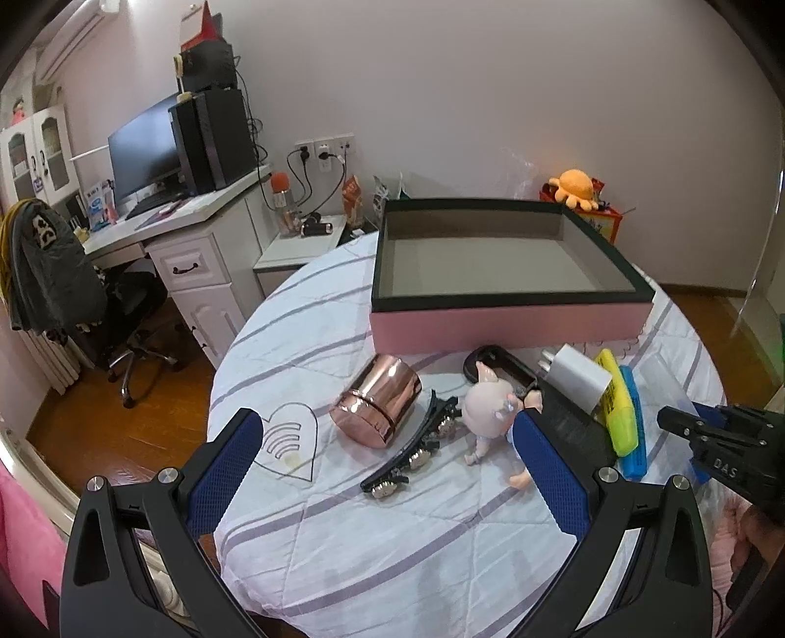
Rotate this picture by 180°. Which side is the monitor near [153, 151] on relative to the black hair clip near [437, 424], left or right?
right
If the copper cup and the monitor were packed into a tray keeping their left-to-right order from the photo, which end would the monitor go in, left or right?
left
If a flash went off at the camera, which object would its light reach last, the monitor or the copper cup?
the monitor
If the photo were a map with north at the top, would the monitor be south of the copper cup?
no
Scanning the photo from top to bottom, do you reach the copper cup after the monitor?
yes
